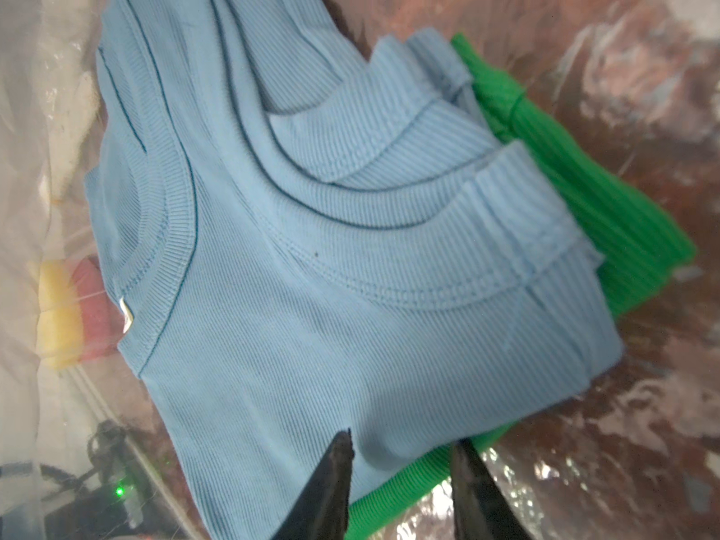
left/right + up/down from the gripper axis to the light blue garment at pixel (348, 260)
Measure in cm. 1.5cm left / 5.0cm up
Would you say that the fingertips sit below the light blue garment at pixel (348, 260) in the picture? yes
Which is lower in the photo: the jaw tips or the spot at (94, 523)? the spot at (94, 523)
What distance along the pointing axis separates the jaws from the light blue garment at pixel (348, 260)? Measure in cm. 1.9cm
